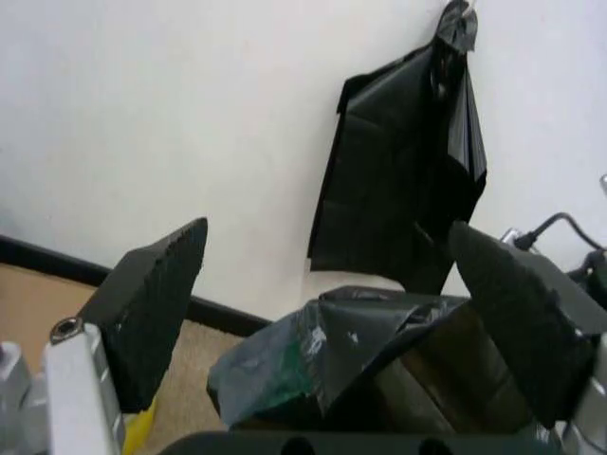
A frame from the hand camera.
Is it the case that point (397, 243) is closer to the camera than point (144, 135)? Answer: no
Is it the case that point (561, 115) is closer to the camera than point (90, 39)? Answer: no
Is it the case that point (498, 266) is closer to the camera than point (551, 208)? Answer: yes
From this vantage point, how far off is point (315, 226) in m? Digits only. Answer: 0.584
